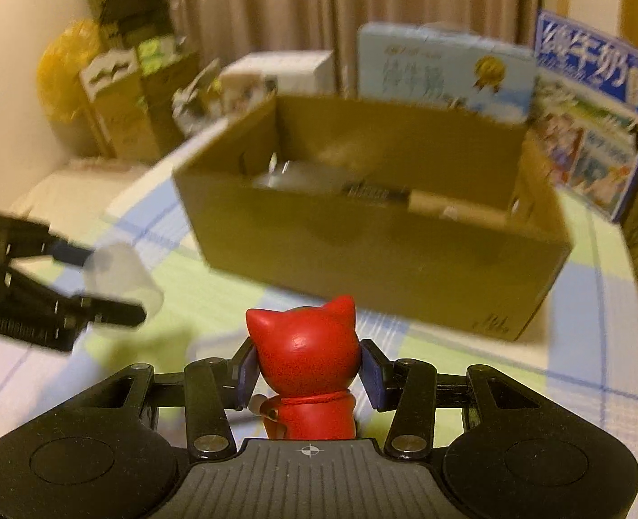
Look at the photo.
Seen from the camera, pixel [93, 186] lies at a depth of 110 cm.
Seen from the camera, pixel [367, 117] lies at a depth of 39 cm.
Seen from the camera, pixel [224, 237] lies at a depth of 31 cm.
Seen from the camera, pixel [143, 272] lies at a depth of 22 cm.
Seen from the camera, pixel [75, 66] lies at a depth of 98 cm.
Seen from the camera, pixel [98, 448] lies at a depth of 5 cm.
